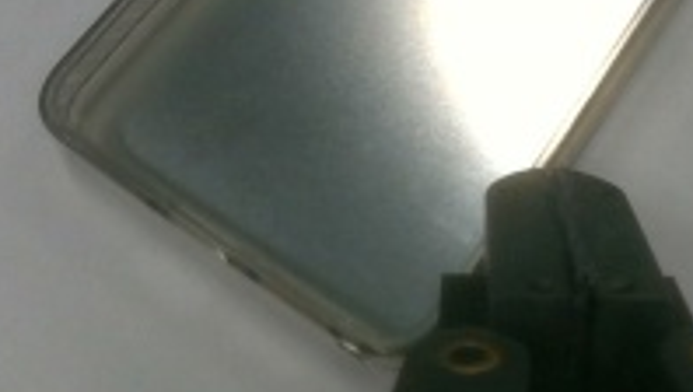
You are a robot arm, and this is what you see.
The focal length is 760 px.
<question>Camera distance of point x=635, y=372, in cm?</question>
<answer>It's about 7.2 centimeters away.</answer>
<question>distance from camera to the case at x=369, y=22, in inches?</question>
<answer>Somewhere near 5.3 inches.</answer>
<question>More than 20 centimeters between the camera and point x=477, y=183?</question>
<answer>No</answer>
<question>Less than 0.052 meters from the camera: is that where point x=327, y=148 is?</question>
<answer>No</answer>
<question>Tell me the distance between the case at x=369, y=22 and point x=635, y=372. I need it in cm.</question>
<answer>Straight line: 8.2 centimeters.</answer>
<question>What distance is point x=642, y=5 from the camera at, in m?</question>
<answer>The depth is 0.121 meters.</answer>
